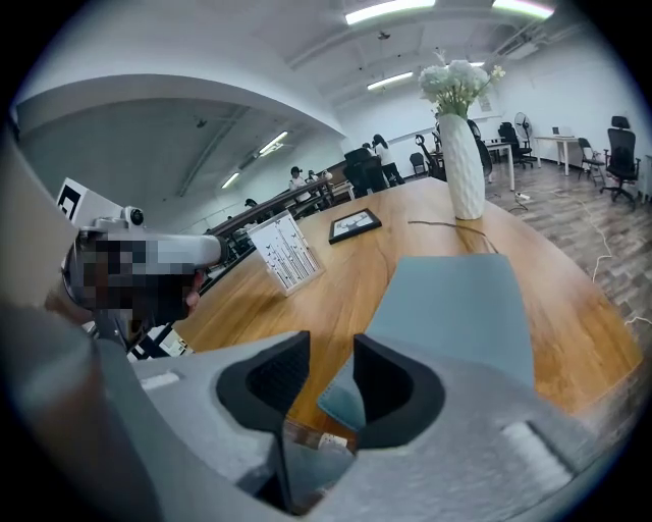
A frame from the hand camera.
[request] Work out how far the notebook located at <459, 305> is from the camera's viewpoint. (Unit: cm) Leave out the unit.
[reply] 12.8
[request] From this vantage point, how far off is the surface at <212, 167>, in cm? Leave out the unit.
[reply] 396.1
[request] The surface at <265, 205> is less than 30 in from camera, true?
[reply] No.
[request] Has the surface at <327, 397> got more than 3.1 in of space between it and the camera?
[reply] Yes.
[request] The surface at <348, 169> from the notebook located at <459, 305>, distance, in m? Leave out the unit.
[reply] 2.116
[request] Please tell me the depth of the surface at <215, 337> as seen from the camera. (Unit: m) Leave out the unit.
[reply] 0.258
